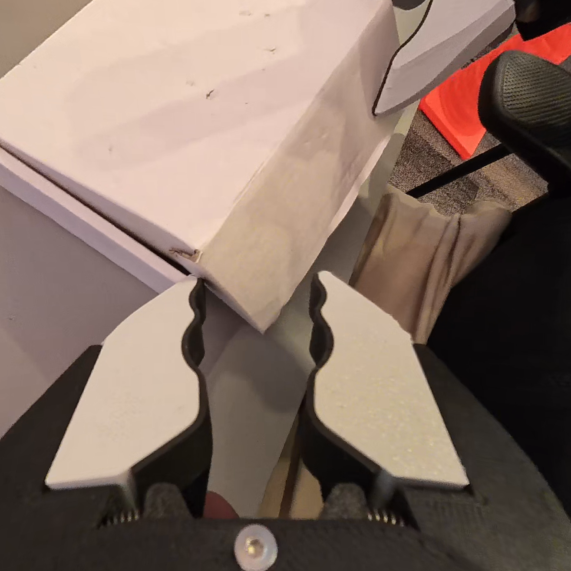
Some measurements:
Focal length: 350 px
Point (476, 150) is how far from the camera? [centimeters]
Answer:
150.2 cm
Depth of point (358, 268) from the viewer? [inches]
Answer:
11.1 in
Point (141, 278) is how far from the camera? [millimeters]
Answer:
174 mm
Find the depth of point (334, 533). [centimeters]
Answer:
4.9 cm
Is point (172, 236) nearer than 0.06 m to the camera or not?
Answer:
Nope
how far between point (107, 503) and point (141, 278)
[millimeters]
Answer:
133 mm
